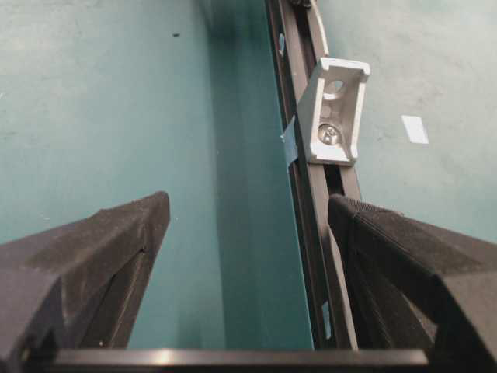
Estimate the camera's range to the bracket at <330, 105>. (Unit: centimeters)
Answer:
Around 19.2 centimeters.
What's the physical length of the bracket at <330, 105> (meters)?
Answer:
Roughly 0.037 meters.
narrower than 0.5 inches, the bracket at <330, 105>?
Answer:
no
